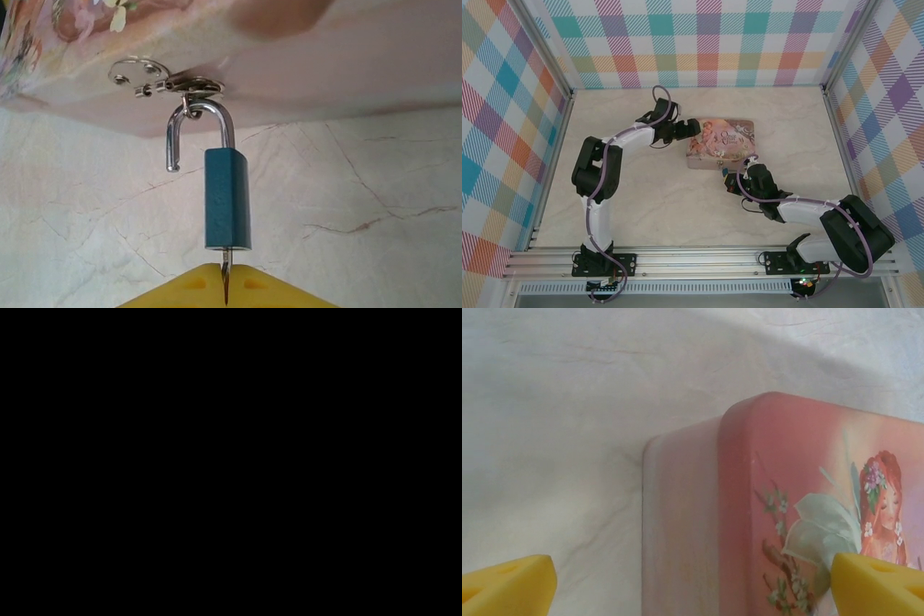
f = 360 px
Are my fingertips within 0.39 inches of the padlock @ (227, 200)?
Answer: No.
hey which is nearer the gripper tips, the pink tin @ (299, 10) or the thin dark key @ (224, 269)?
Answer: The thin dark key.
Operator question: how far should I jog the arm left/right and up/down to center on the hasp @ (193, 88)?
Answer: 0.4 inches to the left and 1.6 inches up.
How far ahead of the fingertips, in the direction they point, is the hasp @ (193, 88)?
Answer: 1.7 inches.
